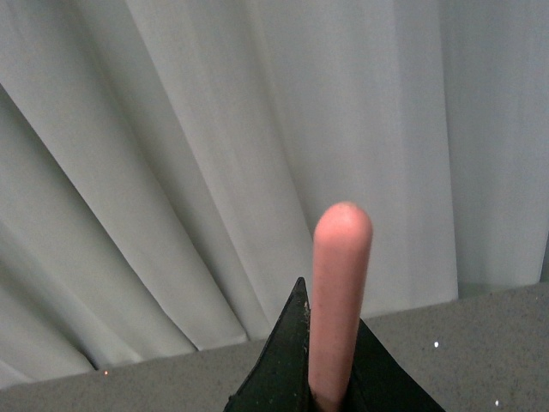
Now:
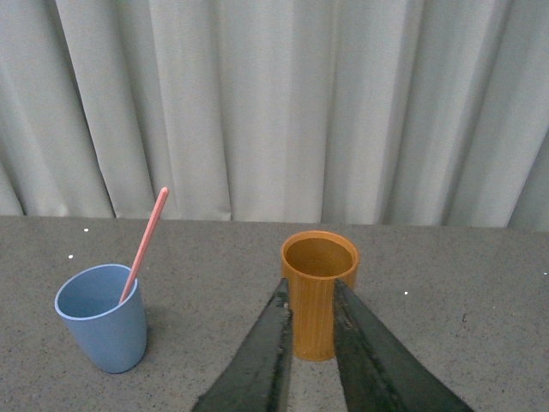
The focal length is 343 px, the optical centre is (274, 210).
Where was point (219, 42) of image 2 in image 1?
[278, 121]
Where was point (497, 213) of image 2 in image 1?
out of view
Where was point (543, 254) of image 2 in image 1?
out of view
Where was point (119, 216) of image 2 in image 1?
[202, 349]
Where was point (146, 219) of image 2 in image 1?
[235, 344]
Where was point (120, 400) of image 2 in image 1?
out of view
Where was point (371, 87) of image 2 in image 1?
[521, 114]
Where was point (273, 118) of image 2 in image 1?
[379, 198]
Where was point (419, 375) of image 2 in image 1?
on the gripper
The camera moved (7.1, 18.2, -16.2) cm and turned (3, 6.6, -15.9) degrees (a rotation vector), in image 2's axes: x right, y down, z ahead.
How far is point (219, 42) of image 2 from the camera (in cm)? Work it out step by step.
In image 1: (278, 121)
Lens distortion: small
Without the rotation = (278, 121) rotated by (-3, -6.6, 15.9) degrees = (261, 139)
Disparity in y = 139 - 42 = 97 px
Pixels from centre = 139 - 210 = -71 px
Depth = (focal length × move down - pixels from centre × move ahead) / disparity = (343 × 18.2 - (-71) × (-16.2)) / 97 = (6242.6 - 1150.2) / 97 = 5092.4 / 97 = 52.5 cm
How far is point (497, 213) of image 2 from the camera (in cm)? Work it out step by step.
In image 1: out of view, so can't triangulate
Depth by eye ≈ 62.8 cm
